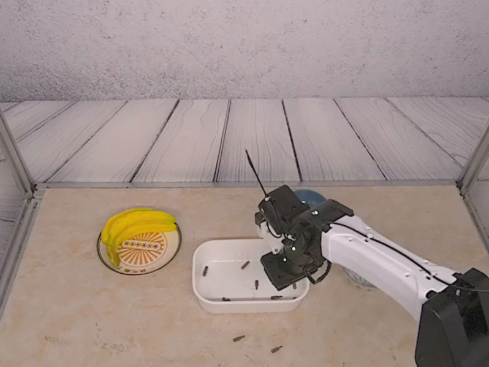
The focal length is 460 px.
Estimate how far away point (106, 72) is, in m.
1.028
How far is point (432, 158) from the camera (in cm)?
121.3
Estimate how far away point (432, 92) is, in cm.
106.7
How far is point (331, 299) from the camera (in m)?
1.010
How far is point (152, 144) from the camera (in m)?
1.171
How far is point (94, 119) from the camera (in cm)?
112.3
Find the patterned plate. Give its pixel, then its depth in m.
(140, 254), 1.083 m
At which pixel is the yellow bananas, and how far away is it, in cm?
(119, 226), 107.5 cm
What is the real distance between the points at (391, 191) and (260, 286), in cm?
47.0
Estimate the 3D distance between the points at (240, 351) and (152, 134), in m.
0.566
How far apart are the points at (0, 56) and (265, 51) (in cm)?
56.4
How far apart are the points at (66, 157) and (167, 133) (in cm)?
28.3
